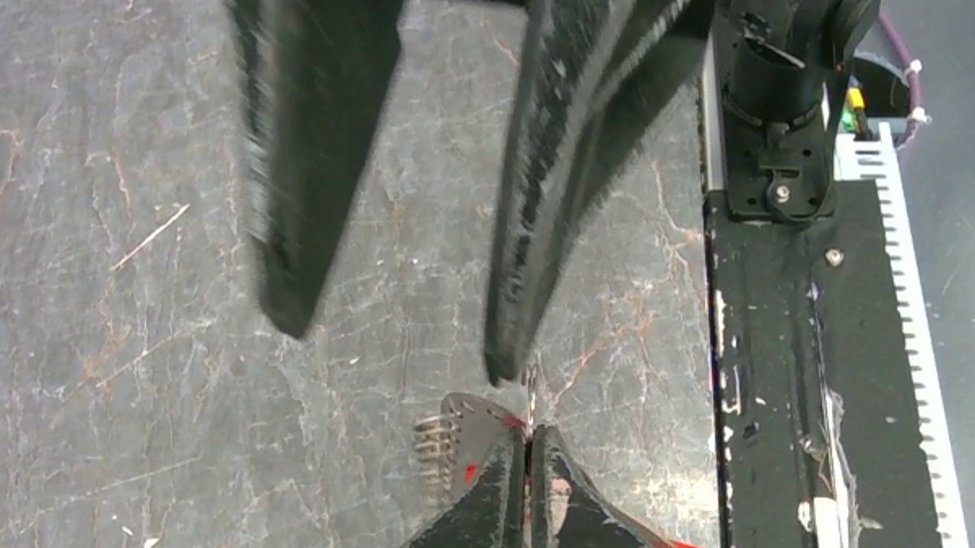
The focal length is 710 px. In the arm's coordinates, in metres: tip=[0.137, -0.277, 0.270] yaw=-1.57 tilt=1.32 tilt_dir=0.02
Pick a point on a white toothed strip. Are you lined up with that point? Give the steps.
White toothed strip: at (868, 160)
Spot straight below the gripper: (528, 441)
Offset right in the picture ≈ 0.207 m
Offset up in the picture ≈ 0.275 m
Picture right, in the arm's axes = (cos(yaw), sin(yaw)) = (cos(-1.57), sin(-1.57)) = (0.001, -1.000)
Picture up, in the arm's axes = (-sin(yaw), cos(yaw)) = (1.000, 0.001)
Move = offset right × picture right + offset up × picture up = 0.207 × (0.001, -1.000) + 0.275 × (1.000, 0.001) = (0.275, -0.207) m
Goal = tip + move = (0.137, -0.277) + (0.275, -0.207) = (0.412, -0.484) m
Distance to move = √(0.275² + (-0.207)²) = 0.344 m
Lined up (within 0.02 m)? 0.344 ≥ 0.02, so no
